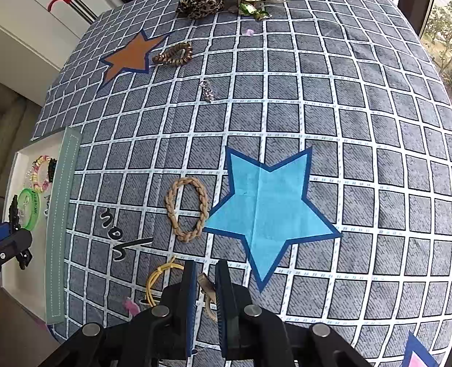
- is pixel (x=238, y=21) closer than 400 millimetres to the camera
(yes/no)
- yes
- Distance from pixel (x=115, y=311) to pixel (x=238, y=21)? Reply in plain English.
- 440 millimetres or so.
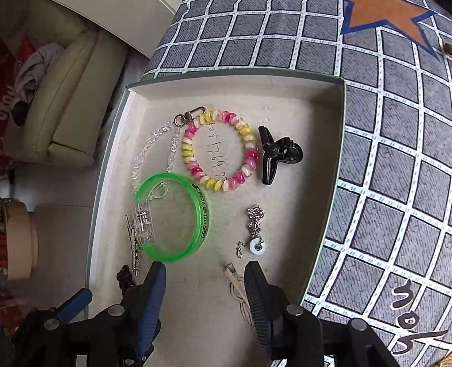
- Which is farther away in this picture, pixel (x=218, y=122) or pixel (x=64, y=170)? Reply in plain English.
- Pixel (x=64, y=170) is more distant.
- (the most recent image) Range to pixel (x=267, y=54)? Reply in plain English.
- It's about 187 millimetres away.
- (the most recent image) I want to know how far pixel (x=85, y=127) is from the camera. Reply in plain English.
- Roughly 839 millimetres from the viewpoint.
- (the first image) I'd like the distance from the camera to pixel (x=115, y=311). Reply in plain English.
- Its depth is about 207 millimetres.
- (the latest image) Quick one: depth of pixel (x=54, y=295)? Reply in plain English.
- It's about 1259 millimetres away.
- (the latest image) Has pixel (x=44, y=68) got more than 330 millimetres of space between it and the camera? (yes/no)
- yes
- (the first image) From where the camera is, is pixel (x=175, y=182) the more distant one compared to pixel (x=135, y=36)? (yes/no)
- no
